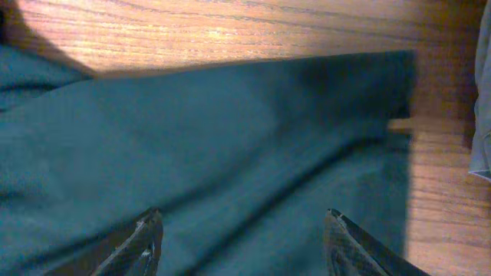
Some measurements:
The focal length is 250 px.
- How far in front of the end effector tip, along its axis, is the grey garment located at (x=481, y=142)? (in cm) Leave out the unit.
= 5.0
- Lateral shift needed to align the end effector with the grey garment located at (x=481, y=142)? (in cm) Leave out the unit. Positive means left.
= -12.9
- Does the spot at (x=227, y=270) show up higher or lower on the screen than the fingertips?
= lower
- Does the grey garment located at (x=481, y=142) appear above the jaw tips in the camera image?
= yes
